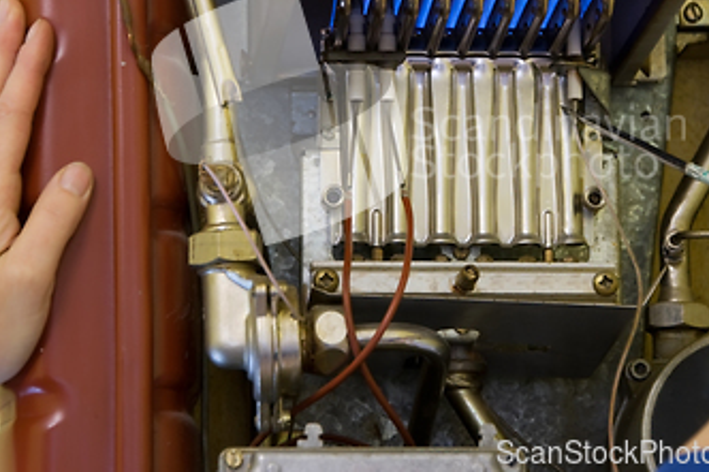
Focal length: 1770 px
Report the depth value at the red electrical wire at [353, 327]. ~31.9 in
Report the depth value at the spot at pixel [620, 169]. ~38.3 in
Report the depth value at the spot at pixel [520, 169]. ~36.8 in
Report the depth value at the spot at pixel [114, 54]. ~32.9 in
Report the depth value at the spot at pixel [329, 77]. ~37.4 in
